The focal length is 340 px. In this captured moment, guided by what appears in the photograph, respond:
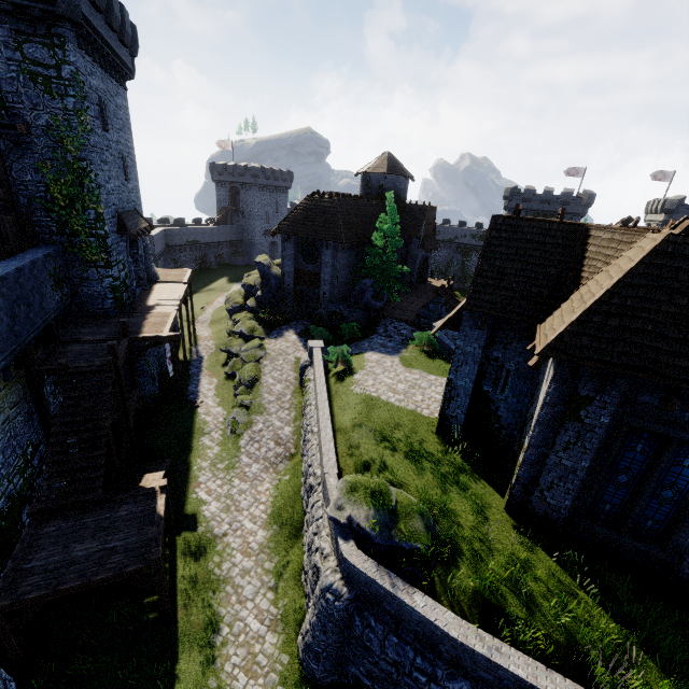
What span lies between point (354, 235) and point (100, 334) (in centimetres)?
1958

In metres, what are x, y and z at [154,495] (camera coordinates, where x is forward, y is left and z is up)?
(12.76, 7.04, -5.60)

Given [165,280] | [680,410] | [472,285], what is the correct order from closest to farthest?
[680,410]
[472,285]
[165,280]

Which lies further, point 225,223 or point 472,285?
point 225,223

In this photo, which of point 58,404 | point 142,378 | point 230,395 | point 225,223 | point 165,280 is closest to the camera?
point 58,404

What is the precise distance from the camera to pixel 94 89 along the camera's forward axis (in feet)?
59.3

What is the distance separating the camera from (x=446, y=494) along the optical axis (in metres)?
12.1

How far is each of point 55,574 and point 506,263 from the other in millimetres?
17332

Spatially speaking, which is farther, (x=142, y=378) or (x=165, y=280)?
(x=165, y=280)

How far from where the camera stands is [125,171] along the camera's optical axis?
22.6 meters

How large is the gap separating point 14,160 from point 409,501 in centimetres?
2350

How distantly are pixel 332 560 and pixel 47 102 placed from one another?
23241 mm

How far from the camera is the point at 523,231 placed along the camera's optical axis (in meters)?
12.5

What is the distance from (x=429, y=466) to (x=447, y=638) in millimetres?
5570

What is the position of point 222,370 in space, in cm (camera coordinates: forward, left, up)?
(2684, 952, -206)

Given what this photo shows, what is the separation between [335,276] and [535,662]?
25339 mm

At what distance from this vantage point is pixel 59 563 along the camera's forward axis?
1027 cm

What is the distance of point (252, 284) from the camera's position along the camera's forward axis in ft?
108

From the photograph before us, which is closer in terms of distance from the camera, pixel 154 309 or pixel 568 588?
pixel 568 588

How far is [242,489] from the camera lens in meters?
17.1

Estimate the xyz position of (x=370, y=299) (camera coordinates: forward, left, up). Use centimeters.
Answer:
(2805, -215, 364)

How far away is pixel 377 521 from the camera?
33.3 feet

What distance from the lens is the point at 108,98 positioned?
20172 mm
